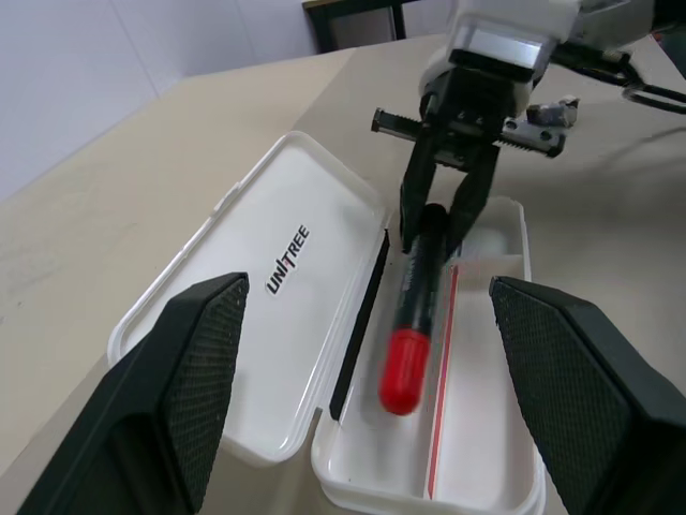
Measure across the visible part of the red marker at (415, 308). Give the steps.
Actual span ≈ 1.6 cm
Opposite edges: (399, 305), (433, 313)
Span in pixels = sqrt((433 - 399)^2 + (313 - 305)^2) = 35 px
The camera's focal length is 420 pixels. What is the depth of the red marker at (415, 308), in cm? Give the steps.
Distance from the camera = focal length * actual span / span in pixels = 420 * 1.6 / 35 = 19.2 cm
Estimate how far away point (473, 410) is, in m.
0.184
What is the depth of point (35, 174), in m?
0.638
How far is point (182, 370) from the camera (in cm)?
6.4
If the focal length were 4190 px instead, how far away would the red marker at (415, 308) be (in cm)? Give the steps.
Distance from the camera = focal length * actual span / span in pixels = 4190 * 1.6 / 35 = 191.5 cm
